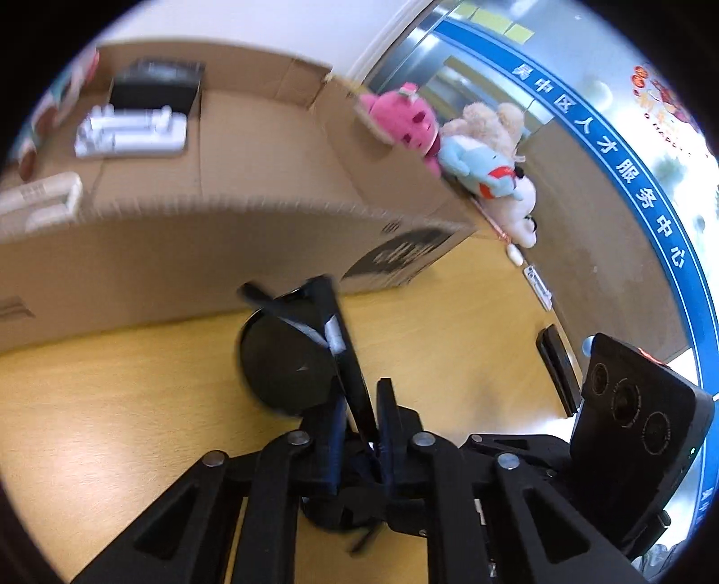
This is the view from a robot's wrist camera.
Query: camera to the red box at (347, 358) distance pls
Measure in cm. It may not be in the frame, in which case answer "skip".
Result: skip
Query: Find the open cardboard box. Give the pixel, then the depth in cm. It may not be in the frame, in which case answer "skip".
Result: (180, 270), 8.8 centimetres
